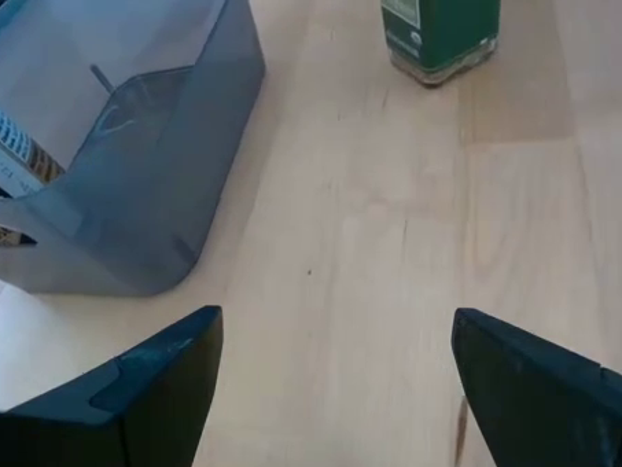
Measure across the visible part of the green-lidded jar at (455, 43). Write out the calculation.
Real span ~ 5.5 cm
Edges: (387, 43), (496, 43)
Apparent span = 496 - 387 = 109 px
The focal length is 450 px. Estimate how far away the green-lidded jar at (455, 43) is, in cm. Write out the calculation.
Distance = focal length * real span / apparent span = 450 * 5.5 / 109 = 22.7 cm
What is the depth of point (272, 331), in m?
0.181
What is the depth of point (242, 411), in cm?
16.7
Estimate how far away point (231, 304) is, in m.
0.194
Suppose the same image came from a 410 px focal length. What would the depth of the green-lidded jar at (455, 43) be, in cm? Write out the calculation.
Distance = focal length * real span / apparent span = 410 * 5.5 / 109 = 20.7 cm
